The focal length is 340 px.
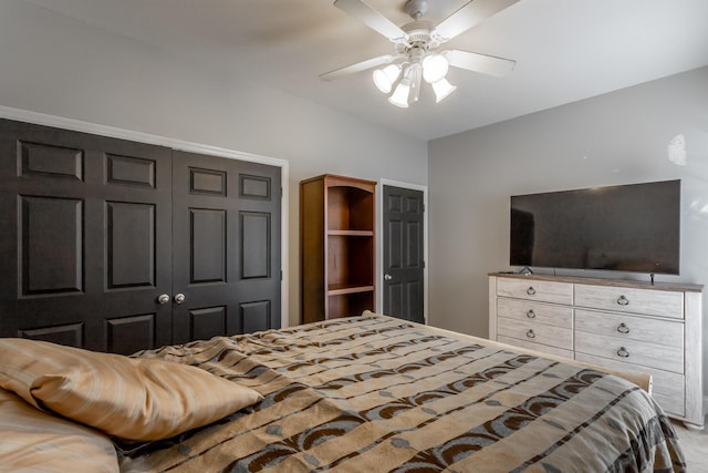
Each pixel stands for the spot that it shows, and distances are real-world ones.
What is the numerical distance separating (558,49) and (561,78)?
0.52 metres

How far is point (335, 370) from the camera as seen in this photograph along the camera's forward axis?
1352 millimetres

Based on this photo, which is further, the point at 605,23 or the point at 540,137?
the point at 540,137

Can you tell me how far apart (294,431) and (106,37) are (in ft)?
8.67

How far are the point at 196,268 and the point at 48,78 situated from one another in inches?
56.6

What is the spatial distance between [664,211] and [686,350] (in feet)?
3.33

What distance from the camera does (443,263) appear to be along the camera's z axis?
14.0 ft

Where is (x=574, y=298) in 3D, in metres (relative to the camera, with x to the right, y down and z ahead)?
(1.84, 0.52, 2.81)

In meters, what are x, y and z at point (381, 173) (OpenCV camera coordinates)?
(0.31, -0.73, 3.92)

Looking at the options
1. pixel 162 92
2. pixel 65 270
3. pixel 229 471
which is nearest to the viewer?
pixel 229 471

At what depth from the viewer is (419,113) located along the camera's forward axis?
353 centimetres

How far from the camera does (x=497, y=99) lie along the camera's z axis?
3.15 meters

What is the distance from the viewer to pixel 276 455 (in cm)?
82

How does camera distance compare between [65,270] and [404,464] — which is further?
[65,270]

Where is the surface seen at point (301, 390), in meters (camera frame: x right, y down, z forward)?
(-0.18, 0.51, 1.12)

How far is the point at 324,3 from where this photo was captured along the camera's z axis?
1.89 meters

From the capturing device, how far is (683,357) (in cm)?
233

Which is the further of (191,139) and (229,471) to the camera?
(191,139)

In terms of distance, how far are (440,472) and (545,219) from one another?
9.94 feet

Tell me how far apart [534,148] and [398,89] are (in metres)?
2.11

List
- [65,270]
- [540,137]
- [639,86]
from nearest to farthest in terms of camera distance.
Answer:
[65,270] → [639,86] → [540,137]

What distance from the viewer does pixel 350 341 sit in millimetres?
1765

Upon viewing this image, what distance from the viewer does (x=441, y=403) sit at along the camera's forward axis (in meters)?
1.09
